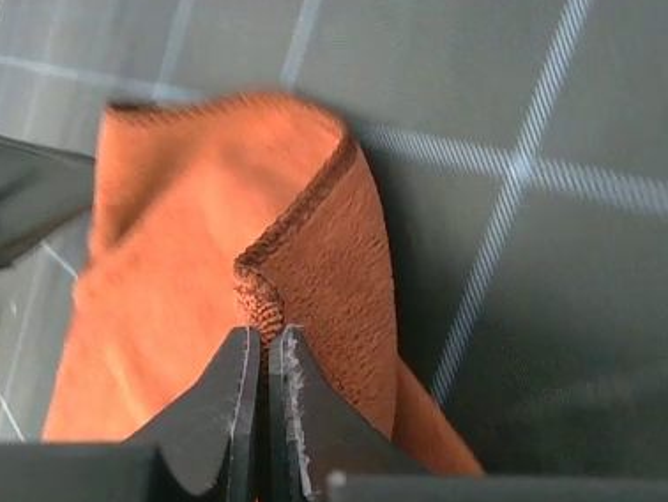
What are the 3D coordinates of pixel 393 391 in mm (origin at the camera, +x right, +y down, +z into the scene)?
(14, 35, 174)

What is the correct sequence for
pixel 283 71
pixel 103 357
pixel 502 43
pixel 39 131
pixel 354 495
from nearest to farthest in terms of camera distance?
pixel 354 495 → pixel 502 43 → pixel 283 71 → pixel 103 357 → pixel 39 131

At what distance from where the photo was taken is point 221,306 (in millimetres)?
251

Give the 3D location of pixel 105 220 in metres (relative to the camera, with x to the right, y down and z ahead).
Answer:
(-0.101, -0.014, 0.299)

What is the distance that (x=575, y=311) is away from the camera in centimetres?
15.4

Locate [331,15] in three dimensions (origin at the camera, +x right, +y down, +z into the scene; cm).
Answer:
(-0.1, -8.1, 23.9)

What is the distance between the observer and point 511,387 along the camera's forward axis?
0.16m

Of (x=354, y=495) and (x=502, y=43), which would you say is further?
(x=502, y=43)

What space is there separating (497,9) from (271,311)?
0.331ft

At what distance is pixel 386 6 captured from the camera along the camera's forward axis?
218mm

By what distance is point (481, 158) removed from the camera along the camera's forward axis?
18.0cm

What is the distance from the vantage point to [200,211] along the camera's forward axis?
0.26m

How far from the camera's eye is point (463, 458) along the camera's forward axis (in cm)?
15.9

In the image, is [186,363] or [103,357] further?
[103,357]

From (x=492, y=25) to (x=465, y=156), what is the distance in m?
0.04

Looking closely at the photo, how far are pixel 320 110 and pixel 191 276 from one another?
8.6 centimetres

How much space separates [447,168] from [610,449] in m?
0.08

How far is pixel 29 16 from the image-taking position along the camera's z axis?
21.38 inches

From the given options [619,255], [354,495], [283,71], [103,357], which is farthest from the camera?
[103,357]

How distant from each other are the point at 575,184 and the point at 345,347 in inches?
2.54

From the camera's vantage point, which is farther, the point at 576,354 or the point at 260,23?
the point at 260,23

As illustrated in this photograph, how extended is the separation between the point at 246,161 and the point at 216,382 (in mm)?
148

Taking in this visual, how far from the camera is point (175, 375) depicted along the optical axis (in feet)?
0.89
